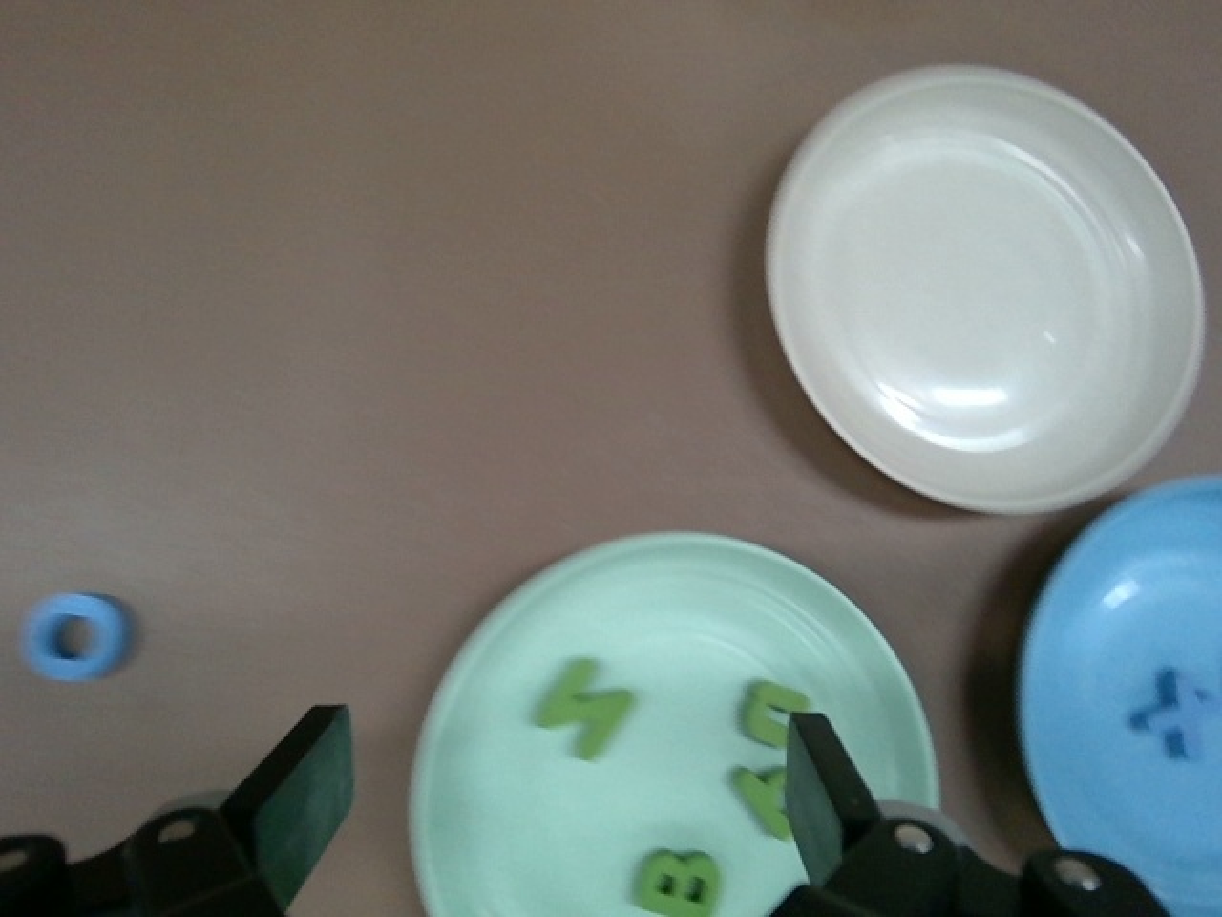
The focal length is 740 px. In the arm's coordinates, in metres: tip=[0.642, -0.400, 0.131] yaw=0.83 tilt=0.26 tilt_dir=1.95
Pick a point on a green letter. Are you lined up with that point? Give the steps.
Green letter: at (604, 707)
Where the gripper would land: (554, 674)
Gap right in the picture ≈ 0.019 m
Gap up in the picture ≈ -0.014 m
Picture right, in the arm's axes = (cos(yaw), sin(yaw)) = (cos(0.83), sin(0.83)) = (0.675, 0.738)
Picture up, in the arm's axes = (-sin(yaw), cos(yaw)) = (-0.738, 0.675)
Move = gap right * picture right + gap up * picture up = 0.019 * (0.675, 0.738) + (-0.014) * (-0.738, 0.675) = (0.023, 0.005) m
New position = tip + move = (0.642, -0.400) + (0.023, 0.005) = (0.665, -0.395) m
Length of the move = sqrt(0.023^2 + 0.005^2) = 0.024 m
Lined up (within 0.02 m)? 0.024 >= 0.02, so no
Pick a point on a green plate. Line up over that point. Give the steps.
Green plate: at (527, 830)
Where the gripper would land: (554, 674)
Gap right in the picture ≈ -0.010 m
Gap up in the picture ≈ -0.058 m
Picture right, in the arm's axes = (cos(yaw), sin(yaw)) = (cos(0.83), sin(0.83)) = (0.675, 0.738)
Picture up, in the arm's axes = (-sin(yaw), cos(yaw)) = (-0.738, 0.675)
Move = gap right * picture right + gap up * picture up = -0.010 * (0.675, 0.738) + (-0.058) * (-0.738, 0.675) = (0.036, -0.047) m
New position = tip + move = (0.642, -0.400) + (0.036, -0.047) = (0.678, -0.447) m
Length of the move = sqrt(0.036^2 + (-0.047)^2) = 0.059 m
Lined up to begin with (within 0.02 m)? 0.059 >= 0.02, so no
